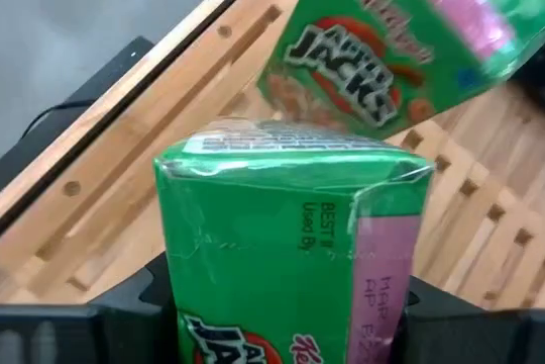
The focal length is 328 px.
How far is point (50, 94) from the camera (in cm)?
118.9
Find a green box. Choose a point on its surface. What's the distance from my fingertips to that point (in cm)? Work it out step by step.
Where the fingertips would meet: at (264, 241), depth ~ 11.0 cm
Green box: at (297, 243), depth ~ 5.4 cm
Forward = object depth - fingertip depth = 5.4 - 11.0 = -5.6 cm
Right of the fingertips ~ 0.0 cm
Down from the fingertips ~ -0.9 cm
Distance = sqrt(forward**2 + right**2 + down**2) = sqrt((-5.6)**2 + 0.0**2 + (-0.9)**2) = 5.7 cm
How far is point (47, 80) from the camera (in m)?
1.195
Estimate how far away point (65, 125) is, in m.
0.669
